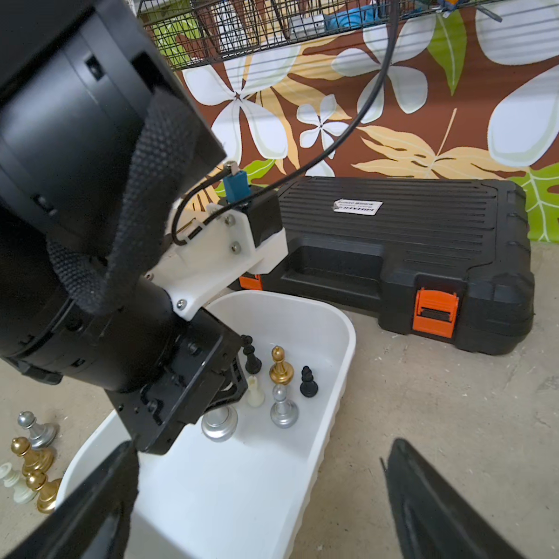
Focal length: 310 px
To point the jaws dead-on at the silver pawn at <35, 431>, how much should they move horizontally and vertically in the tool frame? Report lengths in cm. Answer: left by 22.6, down by 17.9
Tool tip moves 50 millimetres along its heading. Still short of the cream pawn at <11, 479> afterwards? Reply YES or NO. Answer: YES
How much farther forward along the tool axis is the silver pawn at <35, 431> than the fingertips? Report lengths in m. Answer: 0.152
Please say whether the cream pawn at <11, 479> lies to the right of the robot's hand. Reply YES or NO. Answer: NO
